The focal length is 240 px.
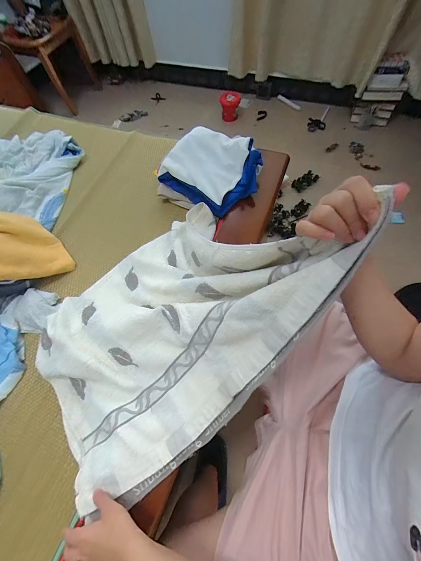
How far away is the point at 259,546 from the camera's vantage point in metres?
0.348

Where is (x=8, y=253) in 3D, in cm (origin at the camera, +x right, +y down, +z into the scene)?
(-48.9, -6.4, 59.0)

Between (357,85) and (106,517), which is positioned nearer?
(106,517)

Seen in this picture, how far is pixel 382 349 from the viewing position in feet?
1.161

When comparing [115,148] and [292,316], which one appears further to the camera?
[115,148]

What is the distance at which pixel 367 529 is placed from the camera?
299 mm

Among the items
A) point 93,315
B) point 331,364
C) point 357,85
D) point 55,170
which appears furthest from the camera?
point 357,85

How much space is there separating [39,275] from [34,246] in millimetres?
82

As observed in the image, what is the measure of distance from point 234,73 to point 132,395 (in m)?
1.904

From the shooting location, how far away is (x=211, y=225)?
0.676m

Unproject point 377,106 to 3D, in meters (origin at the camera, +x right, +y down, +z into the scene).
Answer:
(0.952, -0.991, 1.391)

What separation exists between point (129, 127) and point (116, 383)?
1799mm

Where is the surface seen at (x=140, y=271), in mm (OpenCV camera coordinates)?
(-181, -23, 633)

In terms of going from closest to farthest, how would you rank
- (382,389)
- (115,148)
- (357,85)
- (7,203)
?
1. (382,389)
2. (7,203)
3. (115,148)
4. (357,85)

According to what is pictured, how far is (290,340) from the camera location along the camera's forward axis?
305mm

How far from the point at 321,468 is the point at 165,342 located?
0.329 meters

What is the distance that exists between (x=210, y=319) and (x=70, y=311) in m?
0.365

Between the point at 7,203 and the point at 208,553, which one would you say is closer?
the point at 208,553

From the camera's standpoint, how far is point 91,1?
4.588ft

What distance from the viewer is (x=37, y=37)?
1.332 metres

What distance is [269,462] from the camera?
41.0cm

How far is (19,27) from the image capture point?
4.337 feet

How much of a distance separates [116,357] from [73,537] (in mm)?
272
